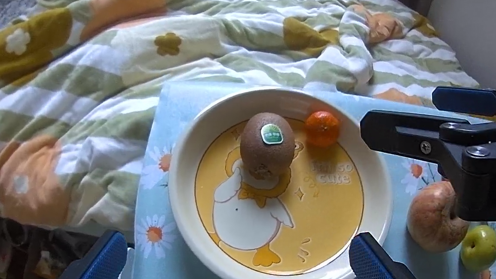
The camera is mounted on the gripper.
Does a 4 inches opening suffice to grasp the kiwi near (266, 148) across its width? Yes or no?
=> Yes.
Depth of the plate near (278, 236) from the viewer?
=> Approx. 8.5 inches.
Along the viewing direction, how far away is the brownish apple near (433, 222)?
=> Approx. 7.2 inches.
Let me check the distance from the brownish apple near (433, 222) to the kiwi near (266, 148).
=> Approx. 6.5 inches.
